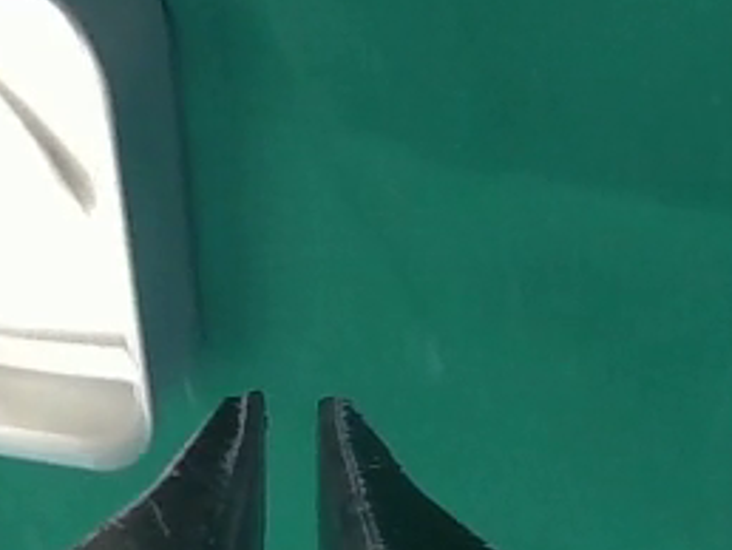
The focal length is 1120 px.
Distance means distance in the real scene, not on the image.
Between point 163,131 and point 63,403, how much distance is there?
7.2cm

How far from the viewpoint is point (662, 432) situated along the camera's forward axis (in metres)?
0.21

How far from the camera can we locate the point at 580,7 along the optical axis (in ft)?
0.58

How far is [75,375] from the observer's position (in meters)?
0.23

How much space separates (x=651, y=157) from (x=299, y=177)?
0.06 meters

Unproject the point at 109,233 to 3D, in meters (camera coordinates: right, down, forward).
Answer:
(-0.050, -0.008, 0.213)

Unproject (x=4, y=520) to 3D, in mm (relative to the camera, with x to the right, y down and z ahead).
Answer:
(-86, 58, 258)

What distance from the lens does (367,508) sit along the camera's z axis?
103 millimetres

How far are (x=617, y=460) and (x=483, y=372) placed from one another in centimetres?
3.1

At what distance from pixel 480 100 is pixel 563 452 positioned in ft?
0.23

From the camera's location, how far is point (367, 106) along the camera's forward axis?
19.1 centimetres

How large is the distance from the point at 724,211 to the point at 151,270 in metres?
0.10

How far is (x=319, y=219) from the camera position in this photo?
20.3 cm

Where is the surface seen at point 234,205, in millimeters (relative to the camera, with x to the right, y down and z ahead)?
(-25, -13, 205)

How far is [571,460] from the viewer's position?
216 mm

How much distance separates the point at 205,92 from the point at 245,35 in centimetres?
1.3

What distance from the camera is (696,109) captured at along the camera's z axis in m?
0.18

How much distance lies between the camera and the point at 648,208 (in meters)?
0.19
